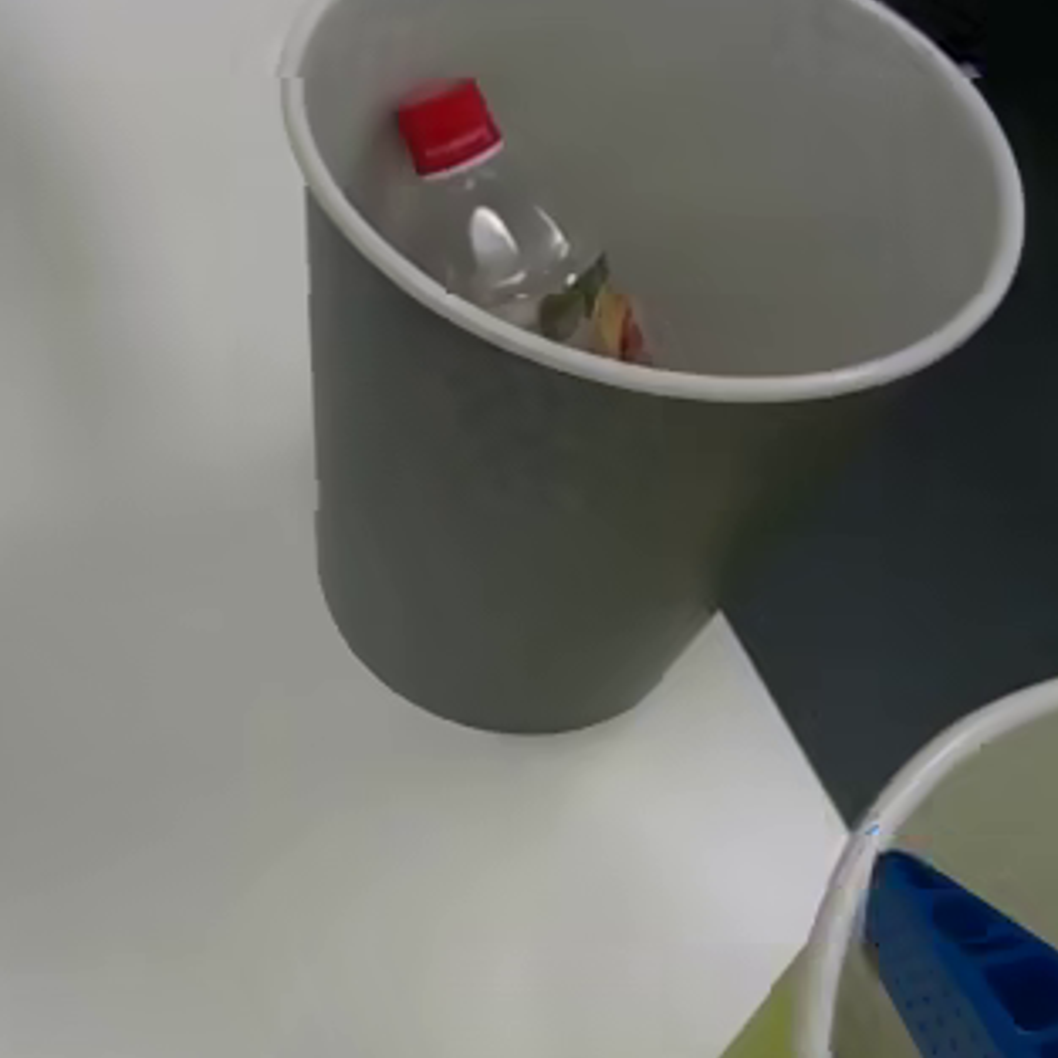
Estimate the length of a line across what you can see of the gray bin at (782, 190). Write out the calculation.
Real span ≈ 18.8 cm
Opposite edges: (312, 338), (1004, 287)
Span in the image = √((1004 − 312)² + (338 − 287)²) = 694 px
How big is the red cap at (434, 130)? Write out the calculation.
Real span ≈ 2.7 cm
Opposite edges: (408, 143), (485, 108)
Span in the image = √((485 − 408)² + (143 − 108)²) = 85 px
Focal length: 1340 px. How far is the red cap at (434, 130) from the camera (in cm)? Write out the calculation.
Distance from the camera = focal length × real span / span in the image = 1340 × 2.7 / 85 = 42.6 cm
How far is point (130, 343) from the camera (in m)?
0.606
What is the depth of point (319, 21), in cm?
37.8
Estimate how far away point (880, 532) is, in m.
1.512
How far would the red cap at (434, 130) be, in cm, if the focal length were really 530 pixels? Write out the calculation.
Distance from the camera = focal length × real span / span in the image = 530 × 2.7 / 85 = 16.8 cm
